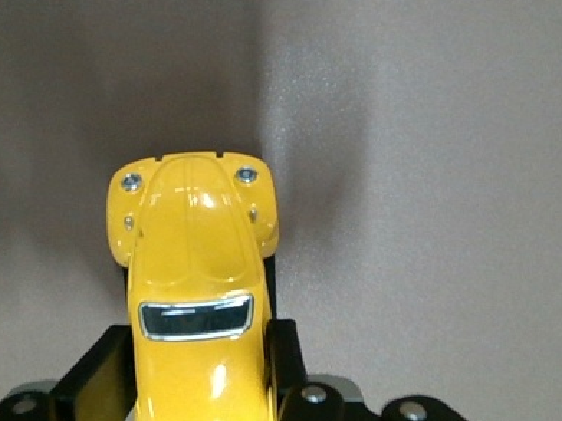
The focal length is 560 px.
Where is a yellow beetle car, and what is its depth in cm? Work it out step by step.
Pixel: (193, 216)
Endpoints: (131, 322), (270, 313)
Apparent span = √((270 − 131)² + (322 − 313)²) = 139 px
True span ≈ 3.5 cm
Distance = focal length × true span ÷ apparent span = 560 × 3.5 ÷ 139 = 14.1 cm
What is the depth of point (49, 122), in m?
0.16
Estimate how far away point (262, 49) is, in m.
0.16
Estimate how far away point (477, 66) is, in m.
0.16
